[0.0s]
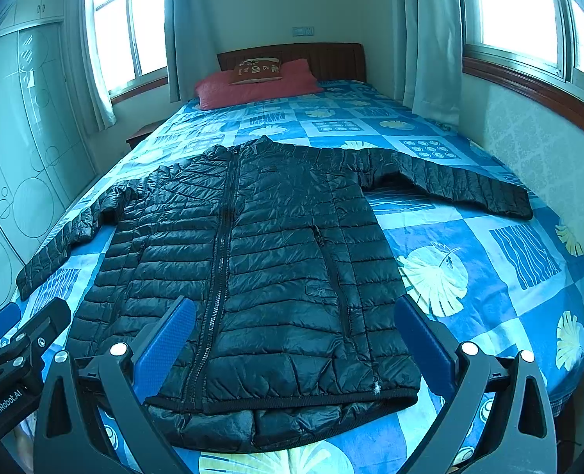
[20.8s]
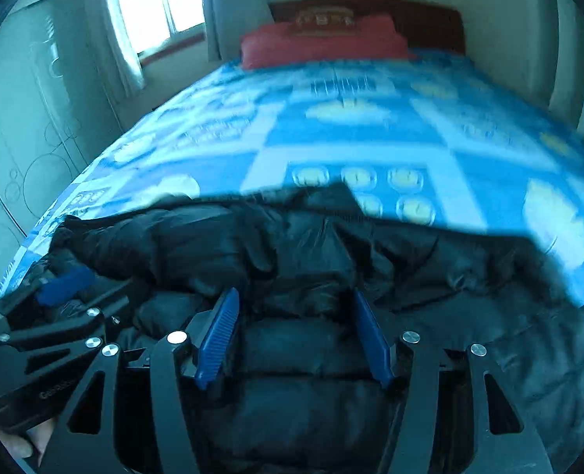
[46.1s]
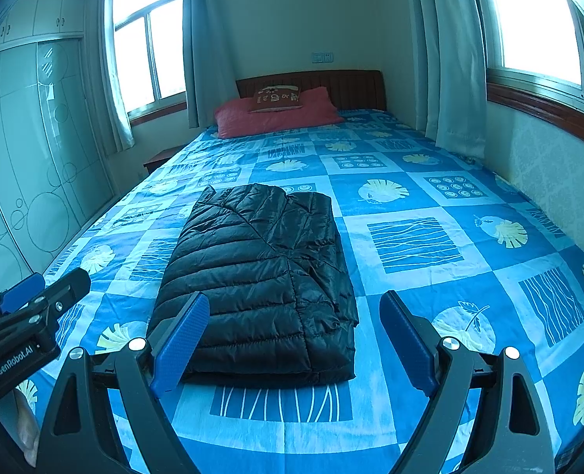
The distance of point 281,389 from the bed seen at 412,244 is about thirteen inches.
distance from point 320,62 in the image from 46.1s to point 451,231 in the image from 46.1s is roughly sixty-nine inches
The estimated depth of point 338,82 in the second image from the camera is twenty inches.
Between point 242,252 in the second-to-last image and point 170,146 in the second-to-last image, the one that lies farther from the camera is point 170,146 in the second-to-last image.
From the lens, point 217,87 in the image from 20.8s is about twenty-nine inches away.
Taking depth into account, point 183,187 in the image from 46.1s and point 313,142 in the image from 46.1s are twenty-four inches apart.
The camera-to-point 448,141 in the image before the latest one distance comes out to ten inches.
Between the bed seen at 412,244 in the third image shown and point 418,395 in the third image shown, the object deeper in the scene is the bed seen at 412,244 in the third image shown.
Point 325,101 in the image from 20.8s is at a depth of sixteen inches.
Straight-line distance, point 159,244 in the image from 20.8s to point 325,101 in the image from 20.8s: sixteen inches.
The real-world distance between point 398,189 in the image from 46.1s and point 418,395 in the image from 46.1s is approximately twenty inches.
